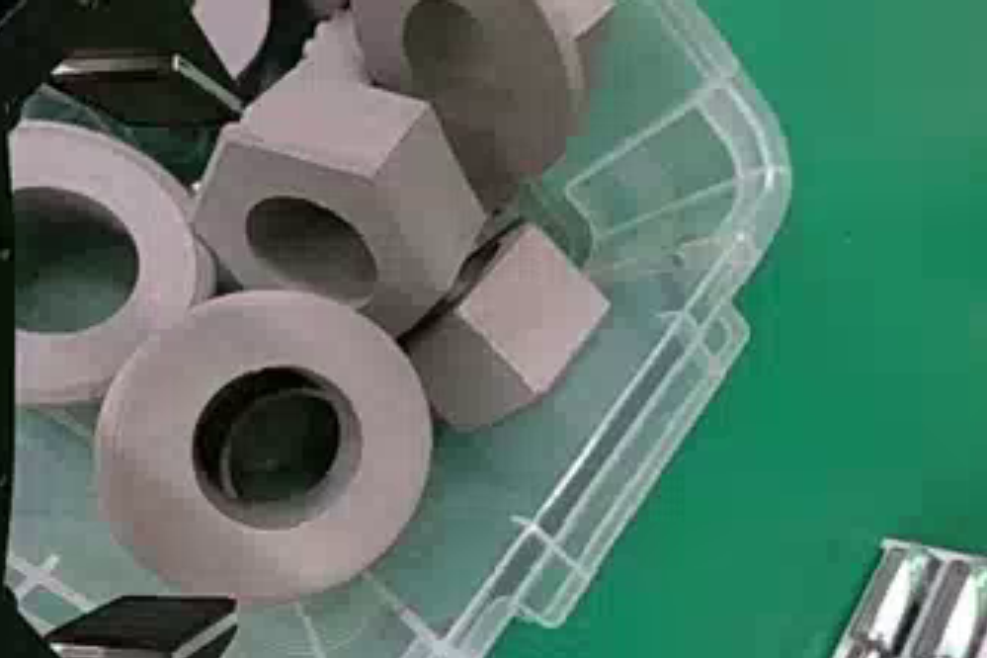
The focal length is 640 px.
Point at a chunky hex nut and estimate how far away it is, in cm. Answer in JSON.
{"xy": [493, 351], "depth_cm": 24.7}
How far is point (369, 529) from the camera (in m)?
0.207
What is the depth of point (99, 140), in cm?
22.0
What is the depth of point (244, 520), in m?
0.197
